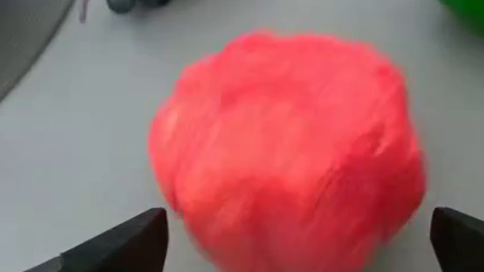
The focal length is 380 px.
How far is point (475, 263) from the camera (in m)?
0.086
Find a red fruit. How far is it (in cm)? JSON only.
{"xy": [288, 159], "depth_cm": 8.0}
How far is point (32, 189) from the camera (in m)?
0.182
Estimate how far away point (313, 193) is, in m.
0.077
